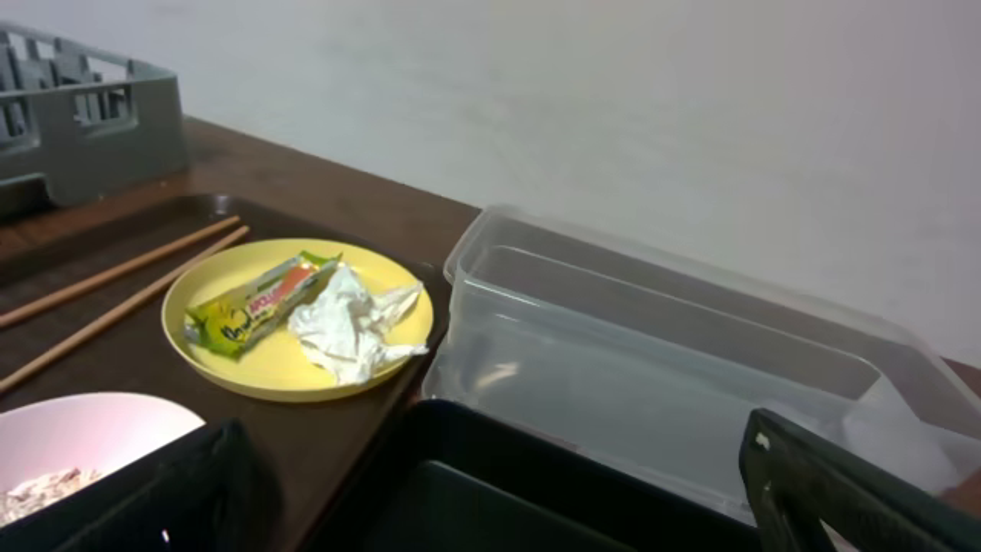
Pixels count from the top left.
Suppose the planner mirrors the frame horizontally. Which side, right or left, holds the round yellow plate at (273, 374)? Right.
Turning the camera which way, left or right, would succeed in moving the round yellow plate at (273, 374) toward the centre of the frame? Left.
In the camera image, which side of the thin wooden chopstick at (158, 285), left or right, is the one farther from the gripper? Left.
